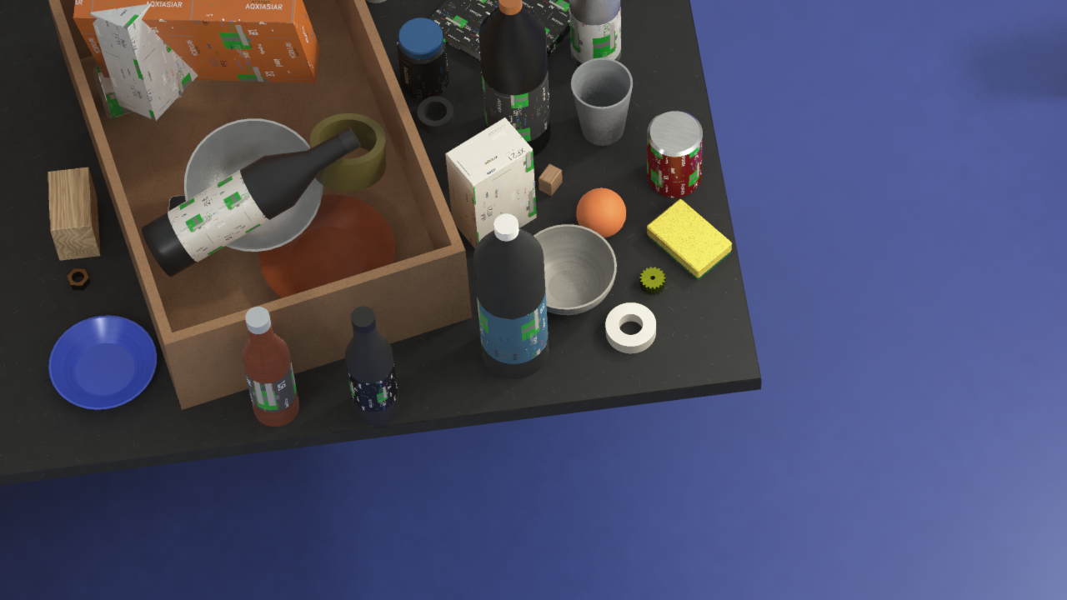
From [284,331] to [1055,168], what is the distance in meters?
1.666

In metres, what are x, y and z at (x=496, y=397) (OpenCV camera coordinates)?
(-0.048, 0.127, 4.039)

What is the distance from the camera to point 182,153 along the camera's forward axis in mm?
4246

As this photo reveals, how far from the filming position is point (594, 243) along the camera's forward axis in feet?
13.490

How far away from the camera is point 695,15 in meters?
5.298

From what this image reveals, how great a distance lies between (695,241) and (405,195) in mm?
402

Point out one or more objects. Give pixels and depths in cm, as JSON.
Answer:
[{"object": "jar", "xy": [423, 58], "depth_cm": 419.7}, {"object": "block", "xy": [550, 179], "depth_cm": 417.2}]

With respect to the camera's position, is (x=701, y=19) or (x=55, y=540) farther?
(x=701, y=19)

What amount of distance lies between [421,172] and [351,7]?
1.031ft

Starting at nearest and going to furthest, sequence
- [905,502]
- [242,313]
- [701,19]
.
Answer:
[242,313], [905,502], [701,19]

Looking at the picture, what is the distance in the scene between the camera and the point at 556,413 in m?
4.051

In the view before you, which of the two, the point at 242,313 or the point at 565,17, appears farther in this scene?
the point at 565,17

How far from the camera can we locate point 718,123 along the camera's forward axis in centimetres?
518.2

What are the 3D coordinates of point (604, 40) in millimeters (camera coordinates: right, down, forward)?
(97, -355, 4235)

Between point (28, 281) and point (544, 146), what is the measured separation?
2.363 feet

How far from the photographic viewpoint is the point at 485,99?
414.9 cm

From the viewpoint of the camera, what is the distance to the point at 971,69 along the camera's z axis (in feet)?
17.135

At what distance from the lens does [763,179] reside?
5.123 meters
